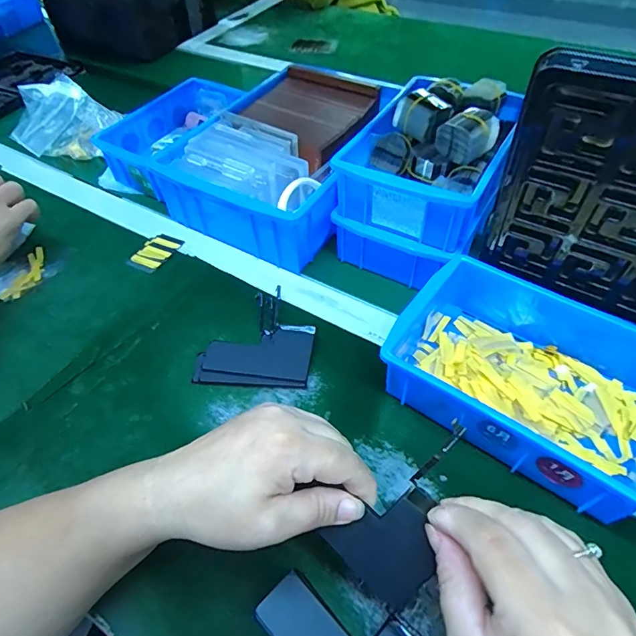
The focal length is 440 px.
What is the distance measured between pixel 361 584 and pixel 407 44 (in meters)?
0.976

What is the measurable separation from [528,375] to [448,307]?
91 mm

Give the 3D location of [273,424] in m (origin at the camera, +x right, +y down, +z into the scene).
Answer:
(-0.023, 0.054, 0.220)

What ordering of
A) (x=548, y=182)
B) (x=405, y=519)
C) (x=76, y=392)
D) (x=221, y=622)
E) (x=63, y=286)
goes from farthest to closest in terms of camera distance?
1. (x=63, y=286)
2. (x=76, y=392)
3. (x=548, y=182)
4. (x=221, y=622)
5. (x=405, y=519)

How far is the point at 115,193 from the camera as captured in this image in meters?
0.595

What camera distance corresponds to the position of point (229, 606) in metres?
0.284

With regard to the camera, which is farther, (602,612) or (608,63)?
(608,63)

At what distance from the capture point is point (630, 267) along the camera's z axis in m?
0.327

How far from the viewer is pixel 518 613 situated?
0.526ft

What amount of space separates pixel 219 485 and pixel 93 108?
619 millimetres

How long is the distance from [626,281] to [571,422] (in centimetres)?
11.2

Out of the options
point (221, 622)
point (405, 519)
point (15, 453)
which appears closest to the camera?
point (405, 519)

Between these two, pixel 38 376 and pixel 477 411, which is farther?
pixel 38 376

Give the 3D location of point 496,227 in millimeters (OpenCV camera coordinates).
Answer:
(143, -72, 365)

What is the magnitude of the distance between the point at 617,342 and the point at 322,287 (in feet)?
0.864

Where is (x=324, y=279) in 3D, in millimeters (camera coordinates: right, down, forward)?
(6, -43, 498)

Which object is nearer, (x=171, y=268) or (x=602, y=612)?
(x=602, y=612)

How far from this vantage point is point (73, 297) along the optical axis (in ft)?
1.545

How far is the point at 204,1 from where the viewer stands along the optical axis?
96.8cm

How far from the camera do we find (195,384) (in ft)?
1.282

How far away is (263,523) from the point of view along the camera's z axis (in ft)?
0.677

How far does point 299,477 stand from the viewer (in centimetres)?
21.5

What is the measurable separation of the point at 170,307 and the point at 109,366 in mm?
86
